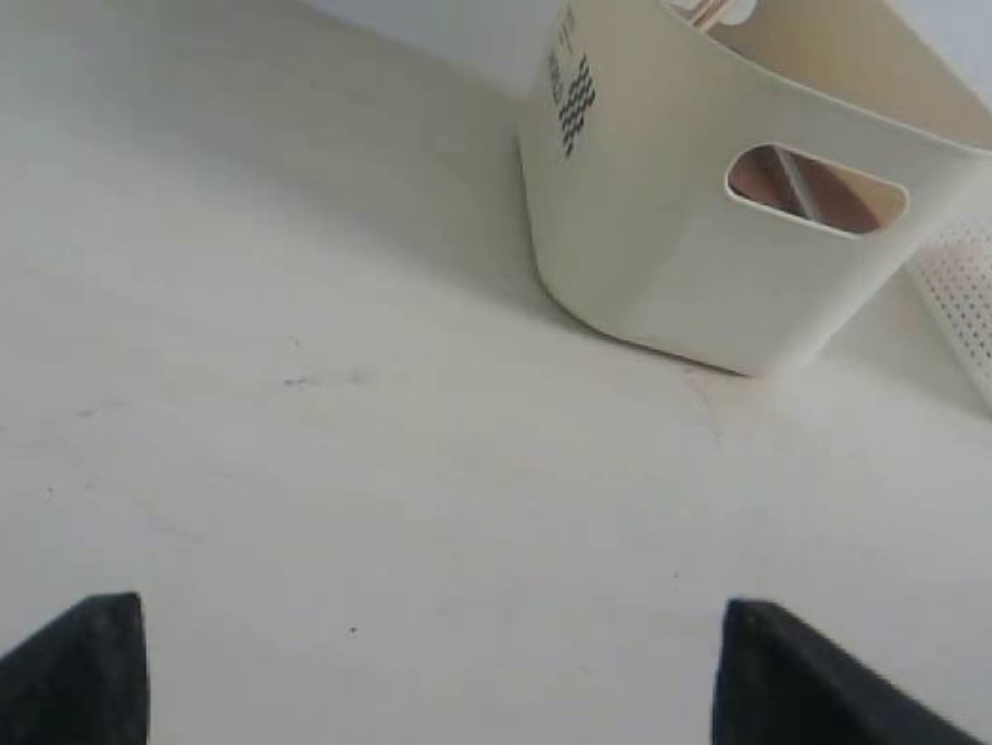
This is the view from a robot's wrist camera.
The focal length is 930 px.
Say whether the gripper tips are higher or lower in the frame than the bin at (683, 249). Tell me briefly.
In the frame, the gripper tips appear lower than the bin at (683, 249).
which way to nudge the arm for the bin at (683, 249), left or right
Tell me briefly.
The bin is positioned to the gripper's right.
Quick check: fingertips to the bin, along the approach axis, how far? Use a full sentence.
The axial distance from the jaws to the bin is 30.8 cm.
